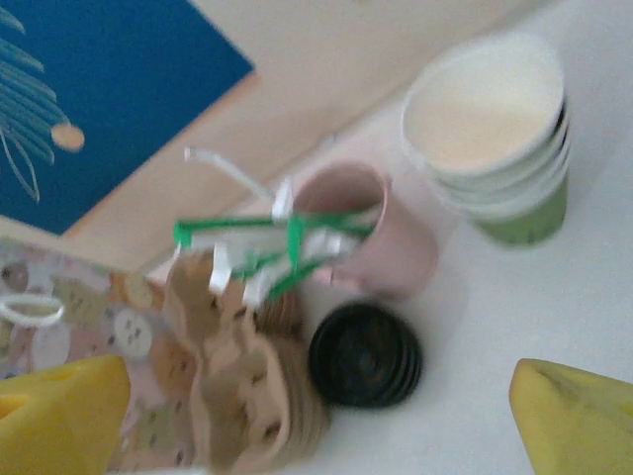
If this photo were rotated 180 degrees, which would then sit nearer the top edge, the takeout coffee cup or the black lid?
[A] the takeout coffee cup
[B] the black lid
B
If you kept only the pixel columns with index above width / 2, would the takeout coffee cup still be visible?
[A] yes
[B] no
A
A cursor meant for the takeout coffee cup was placed on the black lid by mistake. Which direction, as seen in this photo, corrects it: right or left?
[A] left
[B] right
B
